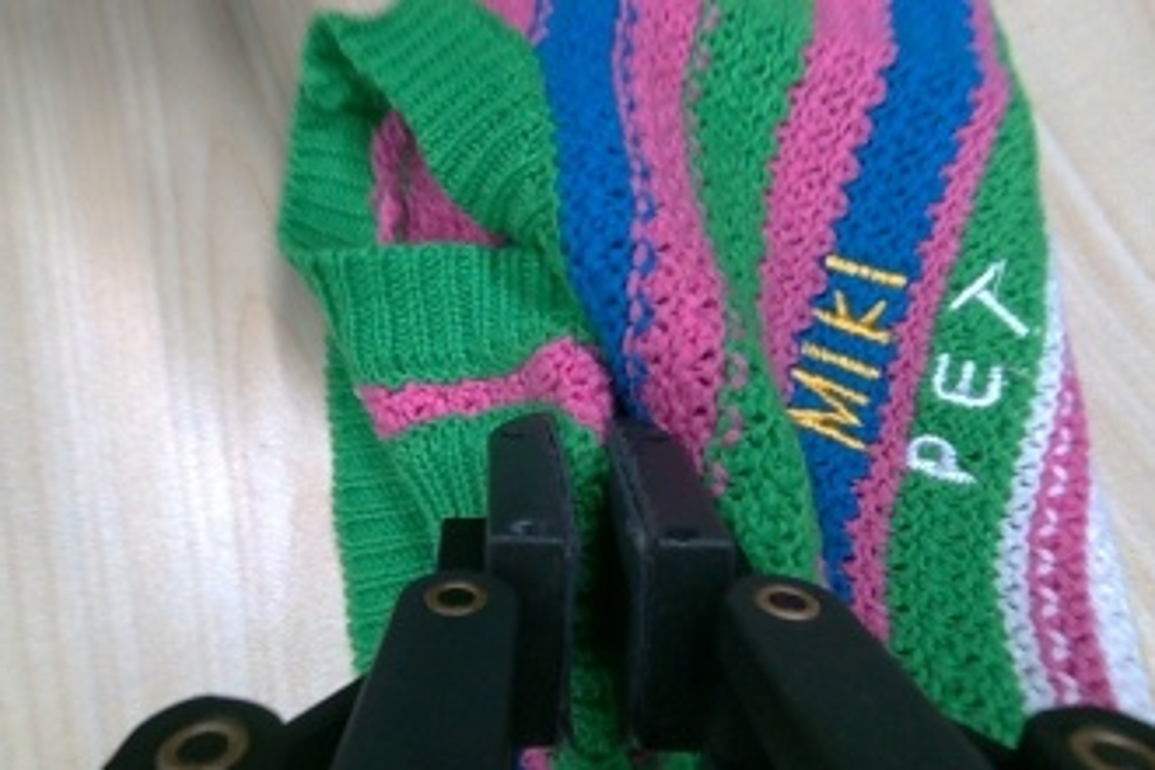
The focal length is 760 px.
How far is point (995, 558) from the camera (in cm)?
9.1
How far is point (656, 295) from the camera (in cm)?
8.7
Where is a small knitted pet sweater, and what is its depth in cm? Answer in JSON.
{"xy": [666, 211], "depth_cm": 9.0}
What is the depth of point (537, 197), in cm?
9.2
